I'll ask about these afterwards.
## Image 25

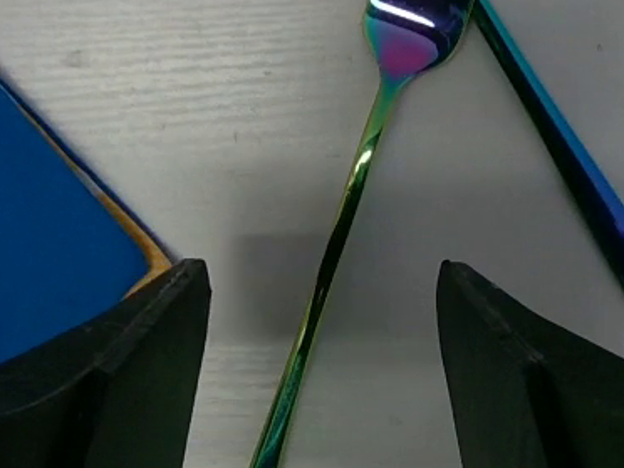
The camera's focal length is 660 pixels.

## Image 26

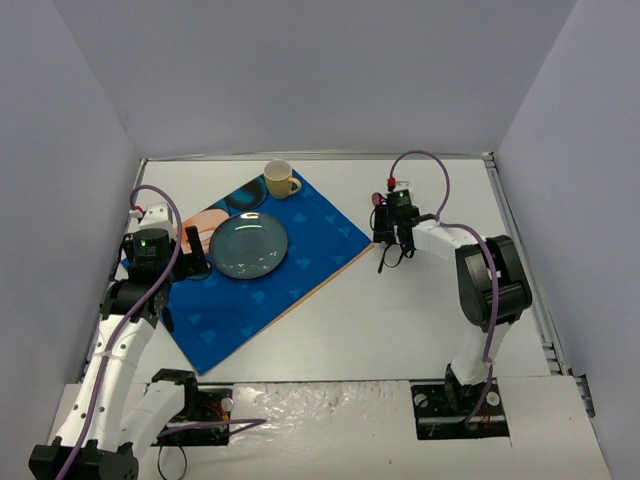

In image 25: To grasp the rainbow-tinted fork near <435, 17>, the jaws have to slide right.
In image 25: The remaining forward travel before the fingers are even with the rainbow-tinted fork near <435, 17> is 4.5 centimetres.
